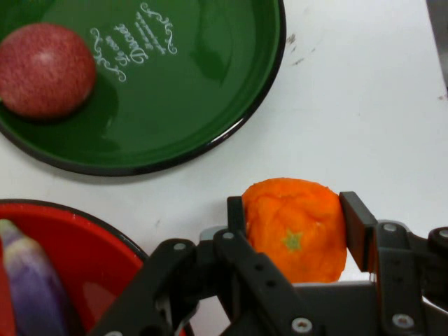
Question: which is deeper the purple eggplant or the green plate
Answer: green plate

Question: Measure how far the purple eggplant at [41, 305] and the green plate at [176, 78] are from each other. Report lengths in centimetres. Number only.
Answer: 17.7

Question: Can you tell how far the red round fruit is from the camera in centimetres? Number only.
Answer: 26.6

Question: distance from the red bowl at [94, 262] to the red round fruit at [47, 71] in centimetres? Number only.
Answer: 12.3

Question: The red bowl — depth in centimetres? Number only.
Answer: 26.3

